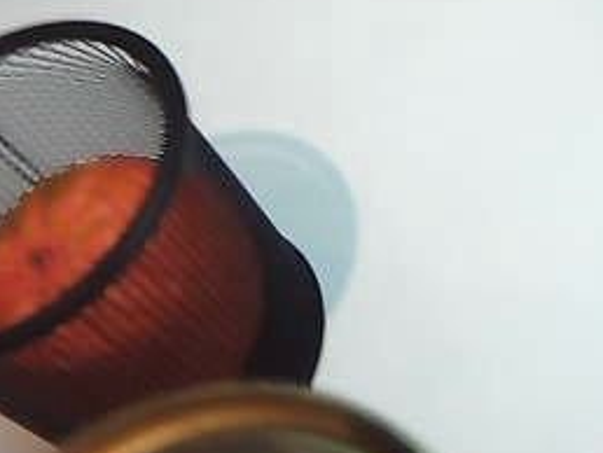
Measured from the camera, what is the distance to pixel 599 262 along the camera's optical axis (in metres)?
0.286

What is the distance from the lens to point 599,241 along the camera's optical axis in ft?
0.949

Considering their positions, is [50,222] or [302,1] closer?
[50,222]

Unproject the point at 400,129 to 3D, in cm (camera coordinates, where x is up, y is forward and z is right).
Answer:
(3.1, 33.6, 3.1)

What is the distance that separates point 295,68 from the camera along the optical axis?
0.367 metres

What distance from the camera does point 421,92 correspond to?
0.340 m

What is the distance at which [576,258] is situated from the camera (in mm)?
290

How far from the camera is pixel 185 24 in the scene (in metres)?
0.400

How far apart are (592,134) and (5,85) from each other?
0.163 metres

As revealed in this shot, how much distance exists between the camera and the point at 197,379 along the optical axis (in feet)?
0.884

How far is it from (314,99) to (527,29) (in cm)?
7.5

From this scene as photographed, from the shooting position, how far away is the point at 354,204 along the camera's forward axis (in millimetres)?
328

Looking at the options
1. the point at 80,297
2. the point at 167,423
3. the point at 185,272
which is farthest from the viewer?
the point at 185,272

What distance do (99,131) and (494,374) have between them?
12.1 centimetres

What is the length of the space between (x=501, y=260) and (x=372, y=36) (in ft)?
0.336

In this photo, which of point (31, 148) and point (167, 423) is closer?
point (167, 423)

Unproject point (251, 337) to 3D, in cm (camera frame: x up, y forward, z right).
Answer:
(-2.8, 28.2, -1.3)

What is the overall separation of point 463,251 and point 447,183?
0.024 meters

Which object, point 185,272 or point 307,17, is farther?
point 307,17

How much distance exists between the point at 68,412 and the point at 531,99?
16.0 centimetres

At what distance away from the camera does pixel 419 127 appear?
0.333m

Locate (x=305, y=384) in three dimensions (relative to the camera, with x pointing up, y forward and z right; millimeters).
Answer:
(-43, 300, 1)

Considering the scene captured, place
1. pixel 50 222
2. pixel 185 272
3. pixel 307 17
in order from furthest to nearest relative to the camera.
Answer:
pixel 307 17, pixel 50 222, pixel 185 272
